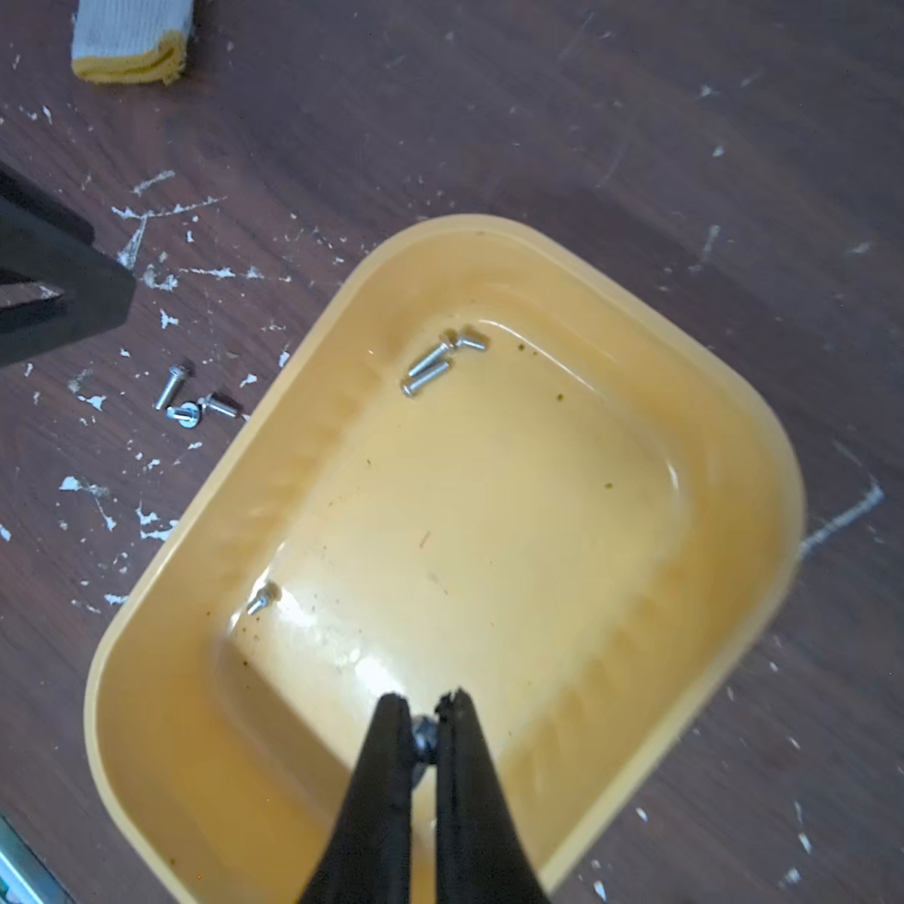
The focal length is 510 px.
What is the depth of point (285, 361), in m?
0.25
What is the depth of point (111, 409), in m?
0.27
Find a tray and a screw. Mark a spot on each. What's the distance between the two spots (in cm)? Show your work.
Tray: pixel (530, 535), depth ≈ 22.2 cm
Screw: pixel (440, 368), depth ≈ 23.4 cm
Offset across the image ≈ 8.0 cm
Depth offset = 23.4 − 22.2 = 1.2 cm
Straight-line distance = √(offset across the image² + depth offset²) = √(8.0² + 1.2²) = 8.1 cm
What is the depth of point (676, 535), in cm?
21.3
